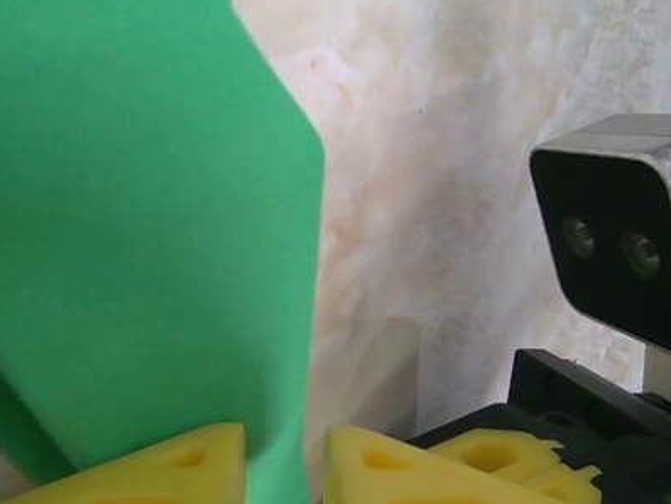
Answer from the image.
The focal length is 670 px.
Please compare the spot at (291, 325) and the spot at (502, 7) and say which is nearer to the camera. Answer: The spot at (291, 325).
Find the distance between the spot at (142, 362) and the spot at (585, 411). A rough figure will do. Write numbers in words. Answer: Four inches.
Range to the spot at (518, 428)? A rough figure will do. Write numbers in words. Answer: Five inches.
